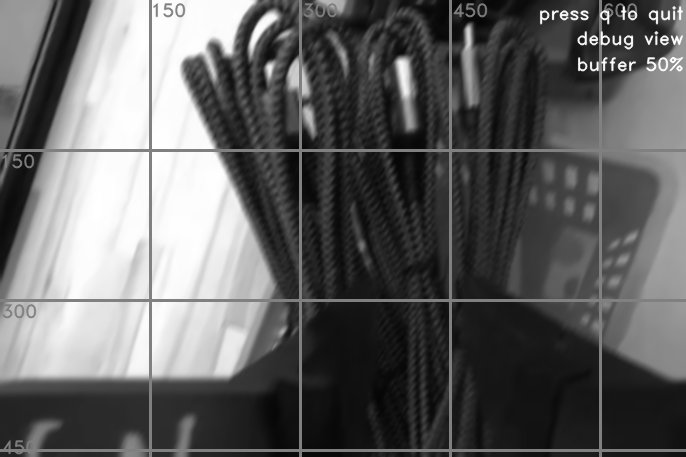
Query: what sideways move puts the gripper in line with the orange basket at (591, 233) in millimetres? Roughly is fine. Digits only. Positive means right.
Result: 71
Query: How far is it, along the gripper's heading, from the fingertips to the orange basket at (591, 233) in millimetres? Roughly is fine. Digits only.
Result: 59
